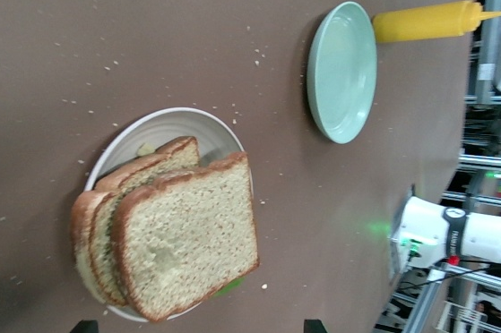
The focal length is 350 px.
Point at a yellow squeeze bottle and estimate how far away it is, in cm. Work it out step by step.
Pixel: (449, 20)
Opposite edges: (436, 4), (441, 37)
Apparent size = √((441 - 436)² + (37 - 4)²) = 33 px
Actual size ≈ 4.8 cm
Depth = focal length · actual size / apparent size = 350 · 4.8 / 33 = 50.9 cm
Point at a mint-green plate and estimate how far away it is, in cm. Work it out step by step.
Pixel: (341, 67)
Opposite edges: (335, 141), (348, 2)
Apparent size = √((348 - 335)² + (141 - 2)²) = 140 px
Actual size ≈ 19.1 cm
Depth = focal length · actual size / apparent size = 350 · 19.1 / 140 = 47.8 cm
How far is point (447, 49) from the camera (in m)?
0.979
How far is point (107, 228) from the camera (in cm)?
25.1
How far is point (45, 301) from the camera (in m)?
0.268
